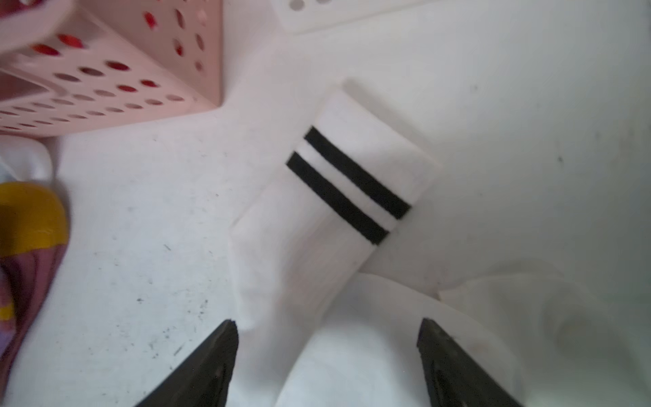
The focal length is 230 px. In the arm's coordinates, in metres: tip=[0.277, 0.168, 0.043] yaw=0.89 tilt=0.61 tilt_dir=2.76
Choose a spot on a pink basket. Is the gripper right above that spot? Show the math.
Pink basket: pixel (102, 62)
Spot straight below the gripper: (338, 307)
Offset right in the picture ~ -0.096 m
Offset up in the picture ~ 0.105 m
Picture right, in the arm's axes = (cos(yaw), sin(yaw)) = (cos(0.89), sin(0.89)) = (0.629, 0.777)
Picture up, in the arm's axes = (-sin(yaw), cos(yaw)) = (-0.777, 0.629)
Move = offset right * picture right + offset up * picture up = -0.096 * (0.629, 0.777) + 0.105 * (-0.777, 0.629) = (-0.142, -0.009) m
Target = tip + move = (0.277, 0.168) + (-0.142, -0.009) = (0.135, 0.159) m
Distance to move = sqrt((-0.142)**2 + (-0.009)**2) = 0.142 m
Lined up (within 0.02 m)? 0.142 >= 0.02, so no
